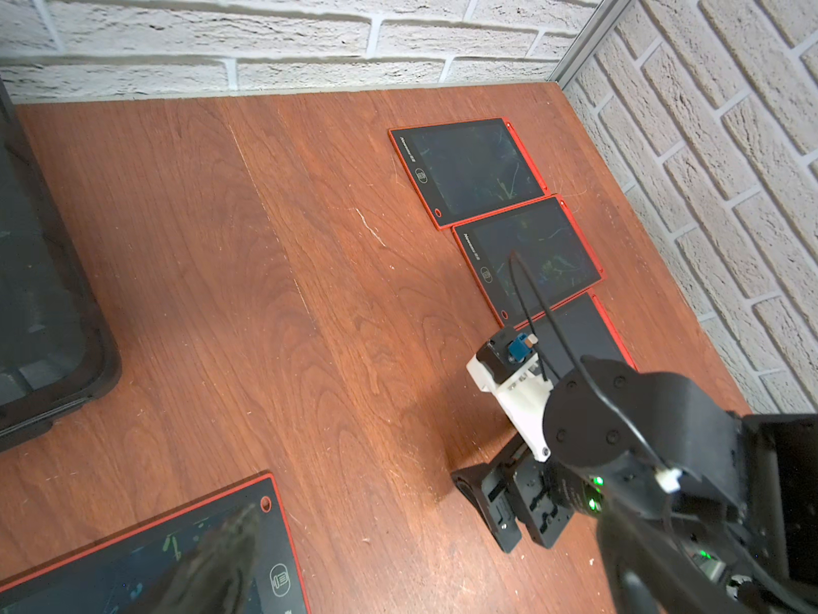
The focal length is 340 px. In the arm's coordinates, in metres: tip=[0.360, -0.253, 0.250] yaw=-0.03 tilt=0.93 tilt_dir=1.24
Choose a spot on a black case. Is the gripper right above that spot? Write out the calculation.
Black case: at (32, 348)
Where the gripper would land: (332, 484)
Gap right in the picture ≈ -0.181 m
Gap up in the picture ≈ 0.070 m
Picture right, in the arm's axes = (cos(yaw), sin(yaw)) = (cos(-0.03), sin(-0.03)) = (1.000, -0.030)
Picture up, in the arm's axes = (-sin(yaw), cos(yaw)) = (0.030, 1.000)
Move = gap right · picture right + gap up · picture up = -0.181 · (1.000, -0.030) + 0.070 · (0.030, 1.000) = (-0.179, 0.075) m
Goal = tip + move = (0.360, -0.253) + (-0.179, 0.075) = (0.181, -0.178) m
Length of the move = √((-0.179)² + 0.075²) = 0.194 m
Lined up (within 0.02 m)? 0.194 ≥ 0.02, so no
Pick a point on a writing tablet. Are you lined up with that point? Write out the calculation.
Writing tablet: at (104, 580)
Where the gripper would land: (332, 484)
Gap right in the picture ≈ -0.140 m
Gap up in the picture ≈ -0.053 m
Picture right, in the arm's axes = (cos(yaw), sin(yaw)) = (cos(-0.03), sin(-0.03)) = (1.000, -0.030)
Picture up, in the arm's axes = (-sin(yaw), cos(yaw)) = (0.030, 1.000)
Move = gap right · picture right + gap up · picture up = -0.140 · (1.000, -0.030) + (-0.053) · (0.030, 1.000) = (-0.142, -0.049) m
Goal = tip + move = (0.360, -0.253) + (-0.142, -0.049) = (0.218, -0.302) m
Length of the move = √((-0.142)² + (-0.049)²) = 0.150 m
Lined up (within 0.02 m)? 0.150 ≥ 0.02, so no
